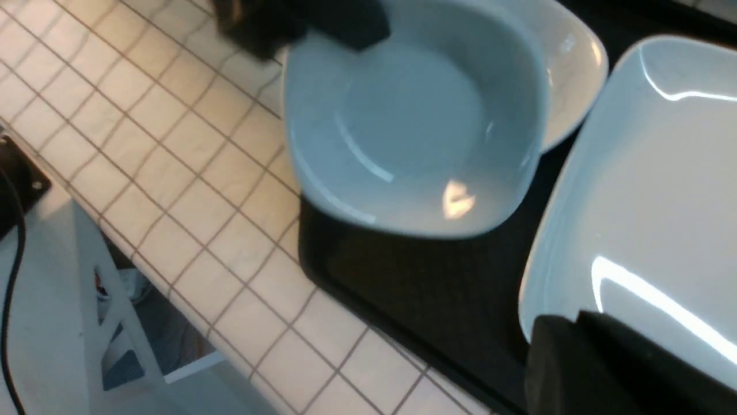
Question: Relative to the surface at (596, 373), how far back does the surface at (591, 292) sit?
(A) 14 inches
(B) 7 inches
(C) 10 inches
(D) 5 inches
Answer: (C) 10 inches

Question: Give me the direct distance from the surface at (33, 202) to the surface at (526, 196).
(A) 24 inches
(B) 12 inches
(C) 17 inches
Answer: (C) 17 inches

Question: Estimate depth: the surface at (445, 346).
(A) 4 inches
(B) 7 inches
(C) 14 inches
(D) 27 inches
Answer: (C) 14 inches

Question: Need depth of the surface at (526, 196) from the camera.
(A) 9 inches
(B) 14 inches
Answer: (B) 14 inches

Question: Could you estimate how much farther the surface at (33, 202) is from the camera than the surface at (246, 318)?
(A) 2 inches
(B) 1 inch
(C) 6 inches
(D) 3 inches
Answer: (D) 3 inches

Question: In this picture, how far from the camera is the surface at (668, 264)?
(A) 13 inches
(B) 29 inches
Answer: (A) 13 inches

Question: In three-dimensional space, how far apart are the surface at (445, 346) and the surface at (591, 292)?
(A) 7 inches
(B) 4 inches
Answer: (B) 4 inches

